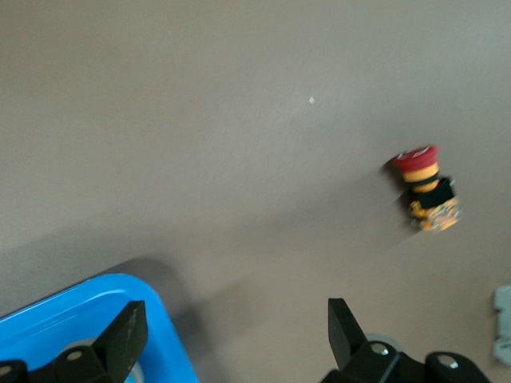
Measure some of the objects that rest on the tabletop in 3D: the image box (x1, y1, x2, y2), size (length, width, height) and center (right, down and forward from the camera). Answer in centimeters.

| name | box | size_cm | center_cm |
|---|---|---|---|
| small toy figure | [394, 145, 461, 231] | [8.0, 4.1, 3.2] | [16.2, -0.2, 29.7] |

